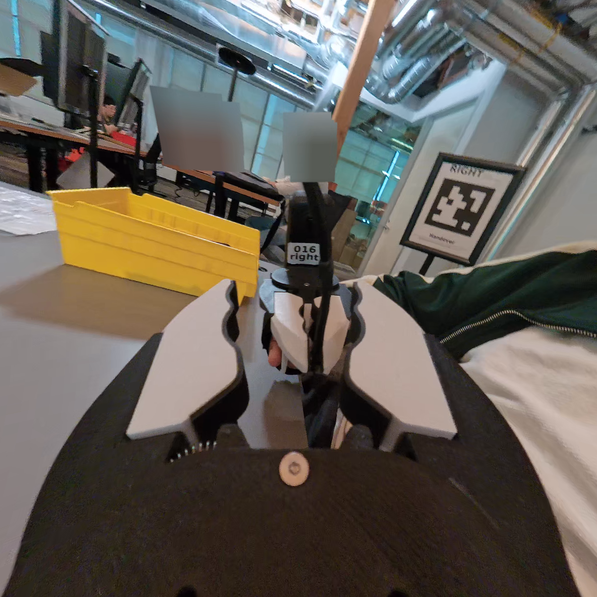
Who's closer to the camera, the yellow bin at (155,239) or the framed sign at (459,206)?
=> yellow bin
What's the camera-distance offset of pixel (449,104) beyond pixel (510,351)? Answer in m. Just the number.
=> 2.699
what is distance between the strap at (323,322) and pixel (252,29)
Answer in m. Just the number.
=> 5.696
